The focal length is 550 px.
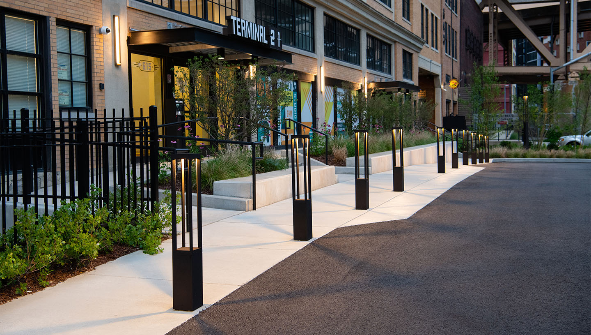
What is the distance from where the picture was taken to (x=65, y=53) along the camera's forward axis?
40.0 ft

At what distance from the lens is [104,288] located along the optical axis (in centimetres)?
524

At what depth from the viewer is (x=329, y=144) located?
707 inches

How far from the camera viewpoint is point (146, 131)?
723 centimetres

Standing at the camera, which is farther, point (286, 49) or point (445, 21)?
point (445, 21)

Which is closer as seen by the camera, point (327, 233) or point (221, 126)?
point (327, 233)

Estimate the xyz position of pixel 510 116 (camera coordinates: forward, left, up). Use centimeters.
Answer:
(4944, -1923, 458)

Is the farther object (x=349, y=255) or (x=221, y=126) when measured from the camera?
(x=221, y=126)

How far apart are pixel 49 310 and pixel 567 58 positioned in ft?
218

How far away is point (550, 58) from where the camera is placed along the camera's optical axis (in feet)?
195

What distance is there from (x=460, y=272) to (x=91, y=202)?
14.2ft

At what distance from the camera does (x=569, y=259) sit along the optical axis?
619 centimetres

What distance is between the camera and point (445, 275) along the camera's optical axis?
18.4 ft

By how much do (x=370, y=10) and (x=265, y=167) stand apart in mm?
18602

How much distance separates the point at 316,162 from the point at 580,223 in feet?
27.5

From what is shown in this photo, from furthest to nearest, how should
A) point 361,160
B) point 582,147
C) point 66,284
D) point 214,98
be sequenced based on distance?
point 582,147 → point 361,160 → point 214,98 → point 66,284

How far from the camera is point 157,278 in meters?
5.55

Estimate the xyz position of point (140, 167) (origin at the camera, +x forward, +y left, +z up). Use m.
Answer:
(7.31, 2.04, -0.01)

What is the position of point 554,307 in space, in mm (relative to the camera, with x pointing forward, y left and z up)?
(4594, -2149, -1159)

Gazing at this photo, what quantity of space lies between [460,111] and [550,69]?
9.53m

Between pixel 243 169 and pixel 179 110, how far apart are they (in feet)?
16.2

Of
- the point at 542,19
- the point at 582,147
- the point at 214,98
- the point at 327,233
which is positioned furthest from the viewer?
the point at 542,19

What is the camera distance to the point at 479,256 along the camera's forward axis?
6.43 metres
